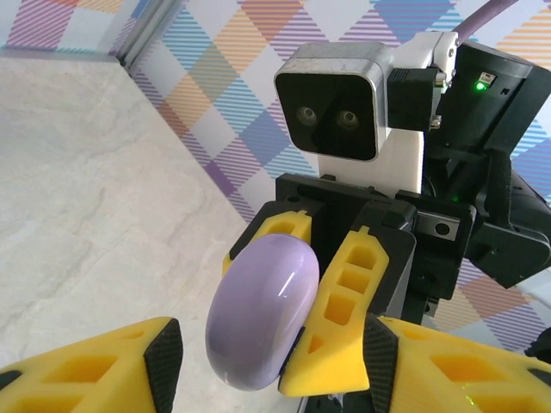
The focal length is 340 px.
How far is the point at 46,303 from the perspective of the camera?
1.194 feet

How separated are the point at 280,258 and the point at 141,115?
2.117ft

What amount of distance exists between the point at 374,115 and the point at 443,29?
1.823 ft

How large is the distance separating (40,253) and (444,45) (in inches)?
17.20

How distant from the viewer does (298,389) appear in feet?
0.353

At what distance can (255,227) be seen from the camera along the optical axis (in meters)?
0.151

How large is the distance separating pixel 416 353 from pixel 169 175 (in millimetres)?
602

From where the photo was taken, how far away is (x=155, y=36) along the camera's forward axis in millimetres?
721

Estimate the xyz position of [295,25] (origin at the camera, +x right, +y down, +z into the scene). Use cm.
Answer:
(4.7, -34.0, 62.7)

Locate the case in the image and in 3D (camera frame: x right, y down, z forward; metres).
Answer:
(258, 314), at (-0.003, 0.030, 0.094)

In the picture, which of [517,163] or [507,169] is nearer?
[507,169]

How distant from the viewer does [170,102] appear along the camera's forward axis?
30.52 inches

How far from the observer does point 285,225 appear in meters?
0.149

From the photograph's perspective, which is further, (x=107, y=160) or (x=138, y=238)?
(x=107, y=160)

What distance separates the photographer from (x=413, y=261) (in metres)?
0.155

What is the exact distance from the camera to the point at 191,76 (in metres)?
0.735

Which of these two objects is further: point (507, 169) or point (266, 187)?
point (266, 187)

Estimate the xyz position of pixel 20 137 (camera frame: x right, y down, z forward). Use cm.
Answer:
(-33.5, -9.4, 44.7)
